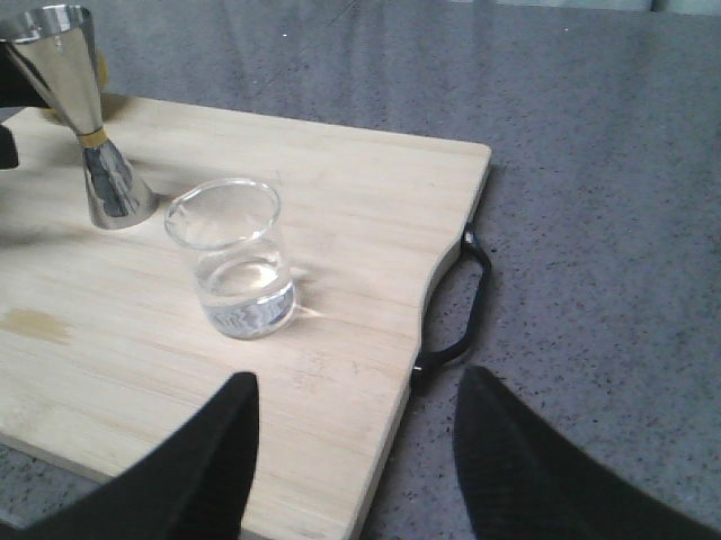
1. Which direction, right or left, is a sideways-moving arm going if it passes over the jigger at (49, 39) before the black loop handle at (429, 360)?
right
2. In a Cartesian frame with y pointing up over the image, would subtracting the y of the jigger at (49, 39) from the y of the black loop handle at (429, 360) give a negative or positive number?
negative
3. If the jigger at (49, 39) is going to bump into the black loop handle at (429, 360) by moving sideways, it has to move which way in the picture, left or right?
right
